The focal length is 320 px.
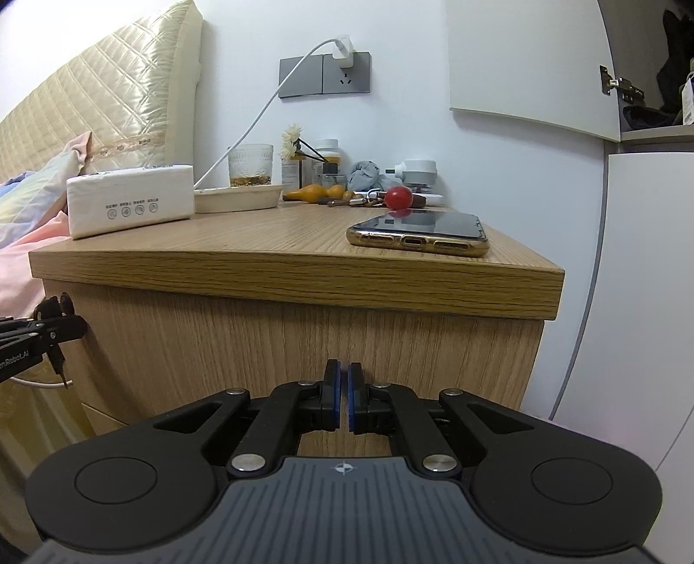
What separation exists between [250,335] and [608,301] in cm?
61.2

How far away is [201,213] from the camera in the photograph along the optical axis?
0.342m

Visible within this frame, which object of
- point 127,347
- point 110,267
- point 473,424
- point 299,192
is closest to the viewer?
point 473,424

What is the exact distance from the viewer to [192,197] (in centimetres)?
29.4

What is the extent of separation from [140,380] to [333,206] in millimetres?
299

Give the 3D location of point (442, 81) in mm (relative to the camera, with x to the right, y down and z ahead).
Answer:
(170, -371, 467)

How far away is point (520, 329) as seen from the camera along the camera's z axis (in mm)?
143

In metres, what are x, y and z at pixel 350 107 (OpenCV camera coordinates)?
(0.008, -0.330, 0.513)

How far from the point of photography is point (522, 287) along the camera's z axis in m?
0.130

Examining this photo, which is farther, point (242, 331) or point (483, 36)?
point (483, 36)

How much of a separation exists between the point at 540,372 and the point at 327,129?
0.661 meters

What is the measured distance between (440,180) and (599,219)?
34.1cm

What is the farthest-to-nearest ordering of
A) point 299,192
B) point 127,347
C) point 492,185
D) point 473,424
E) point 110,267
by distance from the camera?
point 492,185 → point 299,192 → point 127,347 → point 110,267 → point 473,424

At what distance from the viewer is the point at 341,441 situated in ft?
0.549

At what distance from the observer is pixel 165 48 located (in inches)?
16.59

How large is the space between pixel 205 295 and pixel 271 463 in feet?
0.417

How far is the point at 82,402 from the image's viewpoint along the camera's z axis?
0.244m

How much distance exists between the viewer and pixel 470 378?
0.156 m

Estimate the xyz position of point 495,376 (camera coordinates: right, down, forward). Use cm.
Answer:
(7.9, 4.4, 15.4)

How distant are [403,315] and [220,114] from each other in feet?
2.018

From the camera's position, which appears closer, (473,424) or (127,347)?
(473,424)

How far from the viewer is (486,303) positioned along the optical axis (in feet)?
0.445

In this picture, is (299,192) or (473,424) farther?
(299,192)
